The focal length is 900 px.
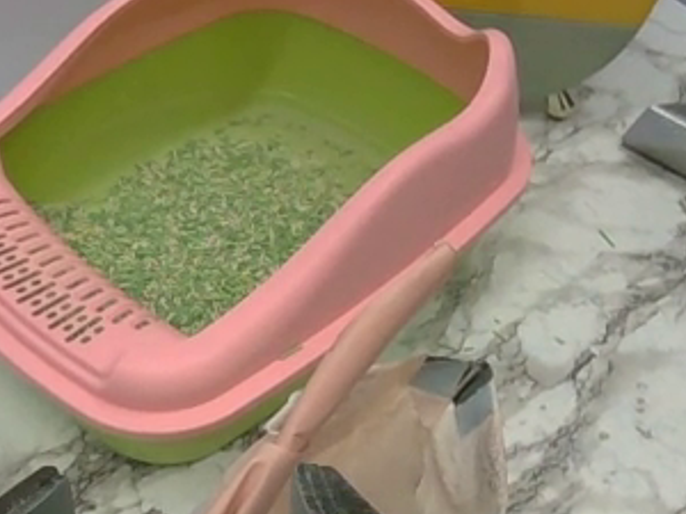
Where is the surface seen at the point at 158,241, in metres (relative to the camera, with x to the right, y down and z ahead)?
(-0.128, -0.011, 0.616)

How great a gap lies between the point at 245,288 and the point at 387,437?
356mm

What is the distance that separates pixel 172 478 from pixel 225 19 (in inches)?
13.86

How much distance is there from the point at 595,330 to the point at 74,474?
0.351 m

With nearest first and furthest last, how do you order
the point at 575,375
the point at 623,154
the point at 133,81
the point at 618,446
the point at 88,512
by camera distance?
the point at 88,512, the point at 618,446, the point at 575,375, the point at 133,81, the point at 623,154

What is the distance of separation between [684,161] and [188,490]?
465mm

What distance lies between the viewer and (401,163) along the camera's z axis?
0.488 metres

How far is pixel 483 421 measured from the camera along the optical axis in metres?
0.338

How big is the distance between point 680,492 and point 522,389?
107 mm

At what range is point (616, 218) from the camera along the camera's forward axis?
0.697 meters

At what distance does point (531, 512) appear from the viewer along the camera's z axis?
1.685 feet

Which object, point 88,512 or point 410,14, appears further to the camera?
point 410,14

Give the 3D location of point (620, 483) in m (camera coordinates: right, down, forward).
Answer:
(0.161, 0.133, 0.534)

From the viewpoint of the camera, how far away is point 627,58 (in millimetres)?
844

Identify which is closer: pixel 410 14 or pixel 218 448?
pixel 218 448

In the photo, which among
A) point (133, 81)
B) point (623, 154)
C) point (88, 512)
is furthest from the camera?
point (623, 154)

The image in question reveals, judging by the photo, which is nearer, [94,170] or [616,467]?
[616,467]

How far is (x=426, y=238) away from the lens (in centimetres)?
52.6

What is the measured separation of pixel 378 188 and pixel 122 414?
0.176 m

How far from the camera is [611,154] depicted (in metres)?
0.749

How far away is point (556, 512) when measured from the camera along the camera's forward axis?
0.516 meters

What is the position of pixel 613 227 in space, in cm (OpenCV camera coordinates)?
(19.4, -1.9, 68.8)

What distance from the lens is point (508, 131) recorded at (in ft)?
1.845
